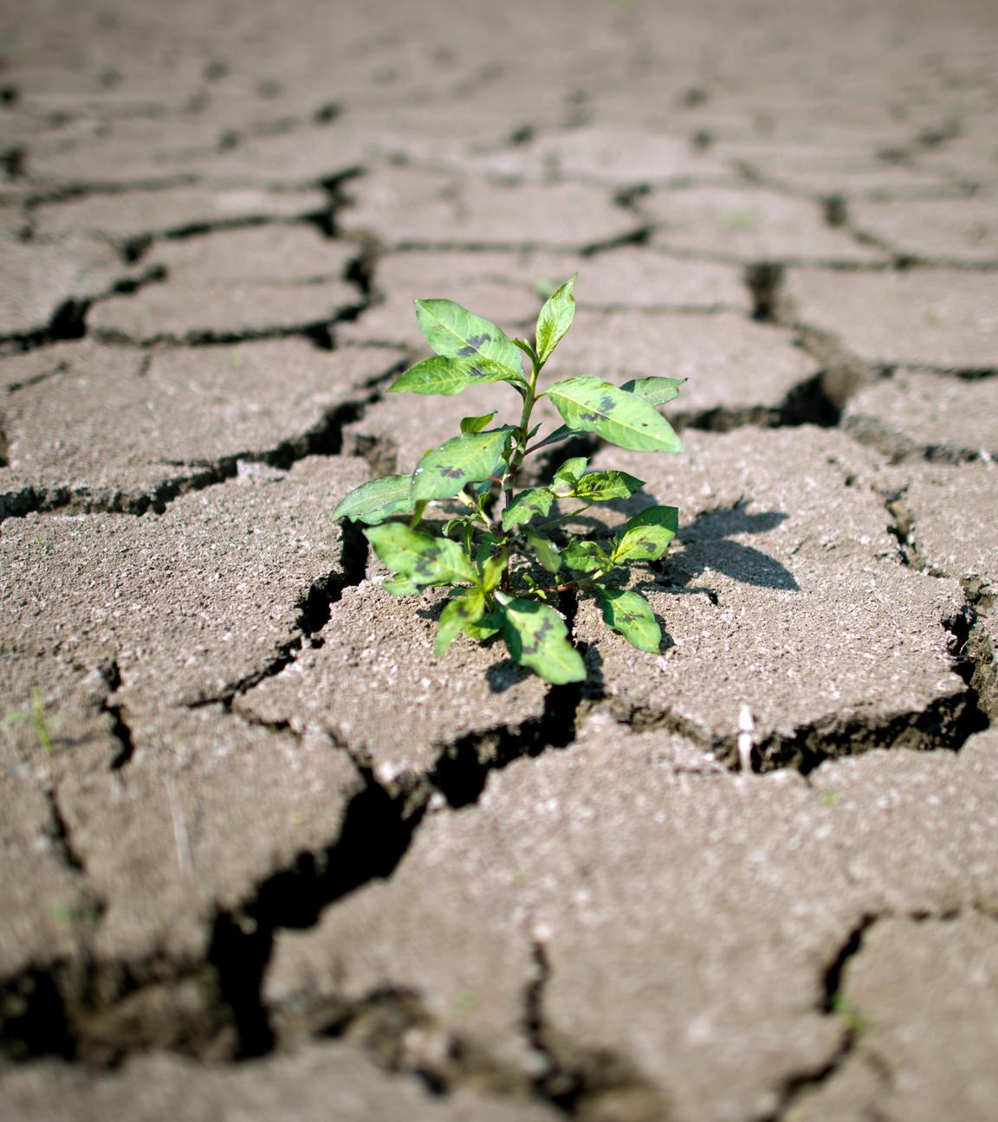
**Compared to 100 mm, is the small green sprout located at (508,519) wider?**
yes

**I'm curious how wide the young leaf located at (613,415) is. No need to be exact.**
Something like 18 mm.

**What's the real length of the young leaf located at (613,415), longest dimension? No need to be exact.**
Probably 50 mm.

